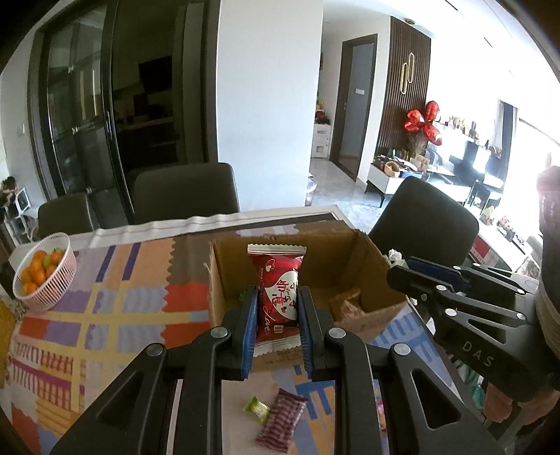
Prompt: Report the depth value at the surface at 426,196.
A) 0.3 meters
B) 0.2 meters
C) 1.3 meters
D) 0.6 meters
Response: D)

Prompt: which of the surface at 360,157 and the surface at 413,127 does the camera see from farther away
A) the surface at 413,127
B) the surface at 360,157
Response: B)

Prompt: Quick one: depth of the surface at 367,154?
A) 1.4 meters
B) 2.4 meters
Response: B)

Prompt: Next: the surface at 200,349 or the surface at 331,182, which is closer to the camera?
A) the surface at 331,182
B) the surface at 200,349
Response: B)

Prompt: Find the depth of the surface at 327,299. No need to be exact.
Response: 0.4 meters

Prompt: distance from the surface at 367,154 to the surface at 360,157?
A) 0.1 meters
B) 0.2 meters
Response: B)

